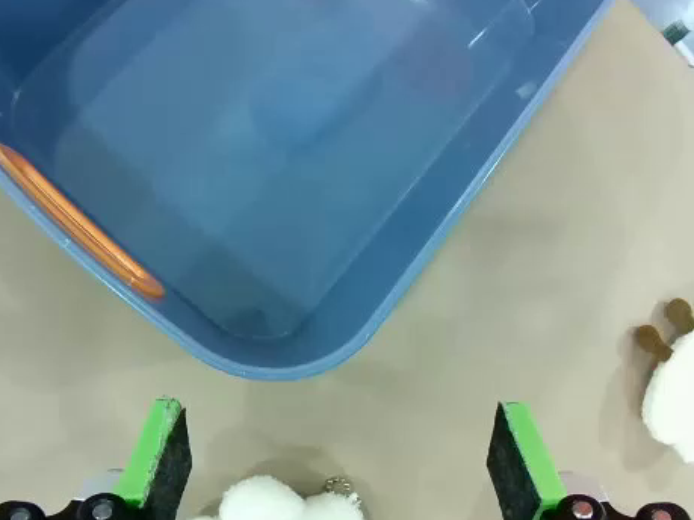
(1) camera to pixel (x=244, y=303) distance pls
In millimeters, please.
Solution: Looks like 234 millimeters.
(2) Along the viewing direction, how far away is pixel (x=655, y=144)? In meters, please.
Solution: The camera is 0.305 meters from pixel (x=655, y=144).
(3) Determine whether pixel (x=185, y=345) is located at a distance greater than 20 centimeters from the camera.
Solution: Nope.
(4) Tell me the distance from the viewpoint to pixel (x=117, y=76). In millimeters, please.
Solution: The depth is 237 millimeters.
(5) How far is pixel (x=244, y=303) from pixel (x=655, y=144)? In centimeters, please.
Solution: Estimated: 26.7 centimeters.
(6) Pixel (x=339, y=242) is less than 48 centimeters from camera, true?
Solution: Yep.
